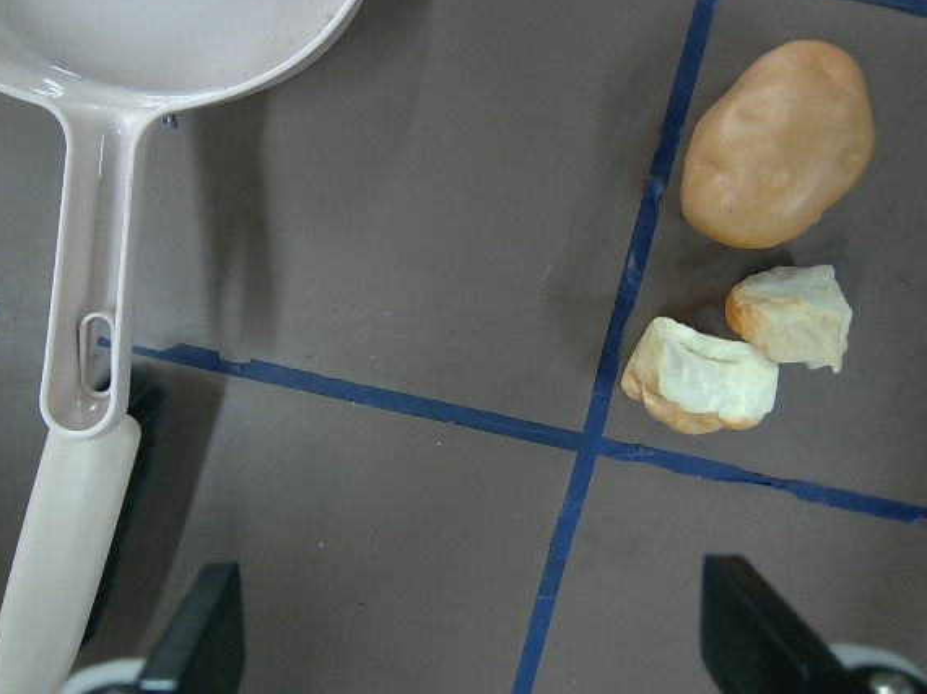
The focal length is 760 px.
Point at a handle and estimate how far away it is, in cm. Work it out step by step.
Pixel: (83, 473)
Edges: (19, 544), (104, 567)
Span in the image = sqrt((104 - 19)^2 + (567 - 544)^2) = 88 px
Physical span ≈ 4.0 cm
Distance from the camera = focal length * physical span / span in the image = 760 * 4.0 / 88 = 34.5 cm
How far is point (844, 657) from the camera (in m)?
0.40
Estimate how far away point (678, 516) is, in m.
0.39
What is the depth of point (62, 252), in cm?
27.8
